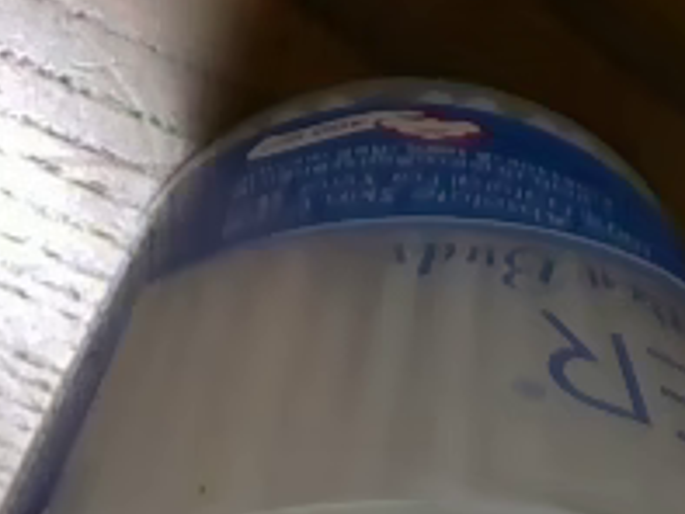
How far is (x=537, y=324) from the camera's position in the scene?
8.3cm

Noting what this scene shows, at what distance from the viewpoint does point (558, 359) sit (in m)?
0.08

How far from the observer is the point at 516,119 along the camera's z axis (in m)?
0.12

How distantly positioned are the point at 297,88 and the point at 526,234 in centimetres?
4.5

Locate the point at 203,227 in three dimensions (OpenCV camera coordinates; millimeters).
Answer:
(-13, -3, 106)

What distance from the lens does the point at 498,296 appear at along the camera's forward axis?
8.6 cm

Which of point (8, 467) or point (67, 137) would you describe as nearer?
point (67, 137)

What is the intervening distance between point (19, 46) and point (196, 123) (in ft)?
0.07

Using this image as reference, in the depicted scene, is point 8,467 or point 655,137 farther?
point 8,467

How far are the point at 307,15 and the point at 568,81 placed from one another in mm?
31

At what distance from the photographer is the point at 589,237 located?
10.0 cm

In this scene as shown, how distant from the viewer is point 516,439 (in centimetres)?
7.0

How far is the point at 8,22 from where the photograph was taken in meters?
0.13

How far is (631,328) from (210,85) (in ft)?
0.21

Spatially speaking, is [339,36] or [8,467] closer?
[339,36]

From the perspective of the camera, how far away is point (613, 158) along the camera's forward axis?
131 millimetres

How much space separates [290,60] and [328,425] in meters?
0.07

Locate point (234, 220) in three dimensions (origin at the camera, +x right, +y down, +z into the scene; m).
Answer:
(-0.009, -0.003, 0.103)

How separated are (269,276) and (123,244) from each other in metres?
0.06

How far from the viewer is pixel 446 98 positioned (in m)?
0.12

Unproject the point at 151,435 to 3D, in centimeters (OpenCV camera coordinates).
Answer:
(-1.3, 1.2, 7.7)
